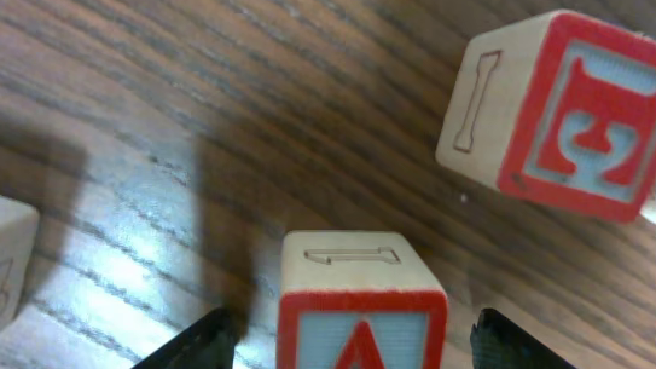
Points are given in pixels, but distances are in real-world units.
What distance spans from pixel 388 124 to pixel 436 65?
17 millimetres

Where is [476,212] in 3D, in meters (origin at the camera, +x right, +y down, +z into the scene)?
(0.037, 0.007, 0.096)

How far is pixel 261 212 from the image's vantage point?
3.60 inches

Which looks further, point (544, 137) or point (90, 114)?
point (90, 114)

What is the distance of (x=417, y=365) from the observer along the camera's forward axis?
0.068 meters

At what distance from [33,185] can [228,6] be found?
5.6cm

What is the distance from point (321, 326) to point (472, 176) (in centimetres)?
3.9

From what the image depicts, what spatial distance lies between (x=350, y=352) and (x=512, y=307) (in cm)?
5.9

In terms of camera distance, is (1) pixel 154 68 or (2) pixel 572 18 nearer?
(2) pixel 572 18

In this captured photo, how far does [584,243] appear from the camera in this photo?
10.0cm

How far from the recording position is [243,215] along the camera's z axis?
91 millimetres

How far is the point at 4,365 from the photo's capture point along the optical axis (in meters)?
0.094

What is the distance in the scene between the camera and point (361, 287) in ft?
0.215

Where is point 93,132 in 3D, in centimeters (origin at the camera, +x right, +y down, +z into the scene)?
(-4.9, -1.1, 8.5)

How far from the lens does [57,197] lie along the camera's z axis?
3.44 inches

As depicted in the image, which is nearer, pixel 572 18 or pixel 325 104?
pixel 572 18

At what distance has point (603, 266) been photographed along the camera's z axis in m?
0.103

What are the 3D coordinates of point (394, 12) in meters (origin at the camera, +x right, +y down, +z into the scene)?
(0.014, -0.037, 0.085)

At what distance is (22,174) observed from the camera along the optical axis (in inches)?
3.37

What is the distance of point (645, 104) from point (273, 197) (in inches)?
2.88

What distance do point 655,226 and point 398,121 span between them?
7.9cm
